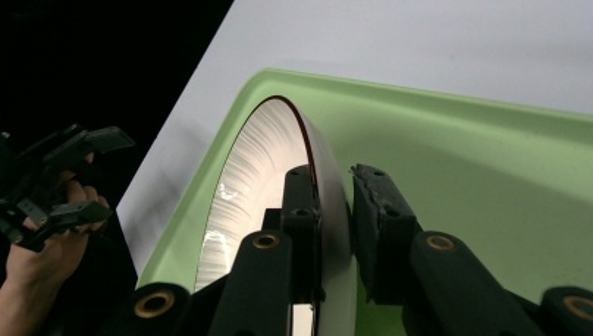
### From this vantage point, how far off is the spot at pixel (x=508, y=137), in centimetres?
14.0 centimetres

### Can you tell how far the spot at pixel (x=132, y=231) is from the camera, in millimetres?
423 millimetres

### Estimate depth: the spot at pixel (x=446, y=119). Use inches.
6.5 inches

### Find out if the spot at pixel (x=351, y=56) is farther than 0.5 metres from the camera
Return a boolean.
false

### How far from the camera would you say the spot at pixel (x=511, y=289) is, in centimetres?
12.2 centimetres

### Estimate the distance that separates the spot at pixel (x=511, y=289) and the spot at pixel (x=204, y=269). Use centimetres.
17.9 centimetres

